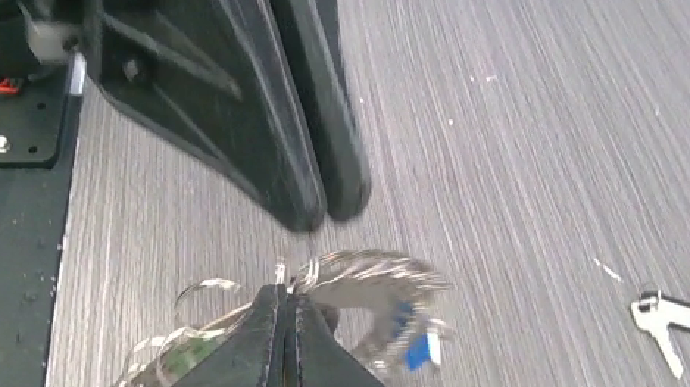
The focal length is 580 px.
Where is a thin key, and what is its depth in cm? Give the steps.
Position in the image: (651, 318)
Endpoints: (645, 300), (672, 375)
Size in pixels = sqrt((672 - 645)^2 + (375 - 300)^2) = 80 px
True size ≈ 5.0 cm
Distance = focal length * true size / size in pixels = 580 * 5.0 / 80 = 36.2 cm
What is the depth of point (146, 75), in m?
0.166
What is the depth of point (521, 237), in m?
0.406
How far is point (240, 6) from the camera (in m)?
0.132
